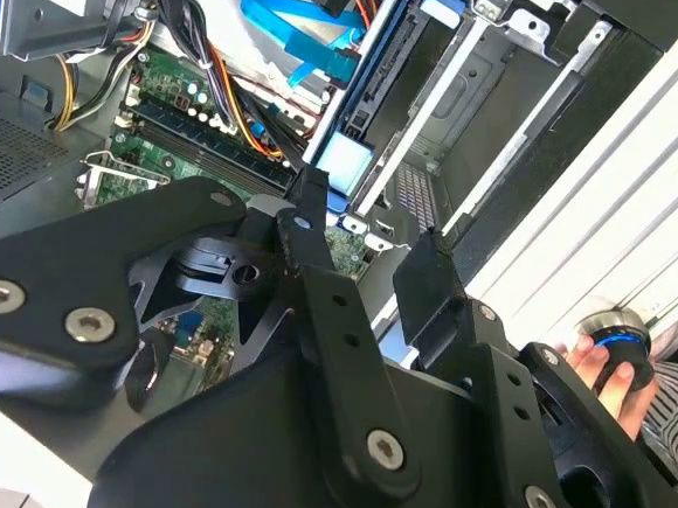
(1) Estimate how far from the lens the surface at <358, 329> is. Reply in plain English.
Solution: That's 9 cm.
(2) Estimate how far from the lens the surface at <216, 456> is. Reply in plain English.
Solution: That's 6 cm.
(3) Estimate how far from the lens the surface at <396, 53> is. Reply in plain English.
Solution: That's 21 cm.
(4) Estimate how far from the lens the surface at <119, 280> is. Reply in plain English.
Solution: That's 8 cm.
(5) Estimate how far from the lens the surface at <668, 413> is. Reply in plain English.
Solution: That's 62 cm.
